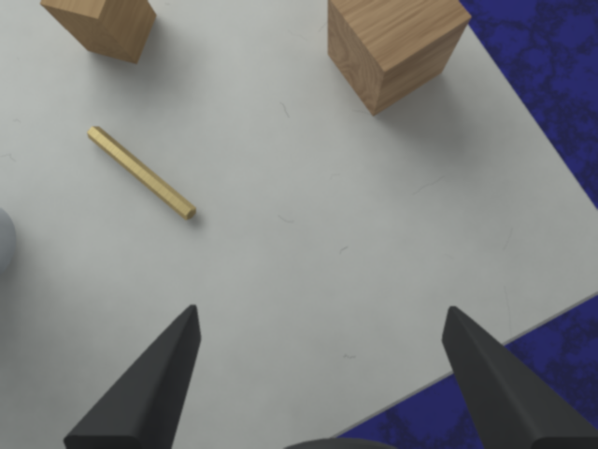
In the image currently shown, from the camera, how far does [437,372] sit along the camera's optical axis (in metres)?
0.19

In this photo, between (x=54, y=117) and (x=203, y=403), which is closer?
(x=203, y=403)

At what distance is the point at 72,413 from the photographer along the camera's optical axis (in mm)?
198

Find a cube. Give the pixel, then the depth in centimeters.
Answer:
[392,44], 16.9 centimeters

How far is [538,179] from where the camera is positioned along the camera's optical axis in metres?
0.20

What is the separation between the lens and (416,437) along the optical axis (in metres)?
1.03

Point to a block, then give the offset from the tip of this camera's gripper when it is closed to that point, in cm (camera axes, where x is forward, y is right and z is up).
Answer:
(106, 24), offset (4.2, -10.5, 13.8)

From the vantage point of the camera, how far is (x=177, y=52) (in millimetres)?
226

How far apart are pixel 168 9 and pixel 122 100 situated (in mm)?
61

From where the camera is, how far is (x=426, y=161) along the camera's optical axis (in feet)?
0.67

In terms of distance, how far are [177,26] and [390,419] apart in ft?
3.53

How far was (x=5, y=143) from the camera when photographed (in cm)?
22.5

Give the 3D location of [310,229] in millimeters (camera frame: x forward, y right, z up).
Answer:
(204, 6, -3)

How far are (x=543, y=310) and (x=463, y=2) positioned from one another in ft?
4.32

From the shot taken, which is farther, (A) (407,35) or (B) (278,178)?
(B) (278,178)

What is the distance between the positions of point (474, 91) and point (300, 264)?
5.17 inches

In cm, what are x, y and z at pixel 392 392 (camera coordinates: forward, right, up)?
(18.9, 4.5, -8.1)

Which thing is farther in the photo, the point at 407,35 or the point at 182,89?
the point at 182,89

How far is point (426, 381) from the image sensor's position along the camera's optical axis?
188 mm
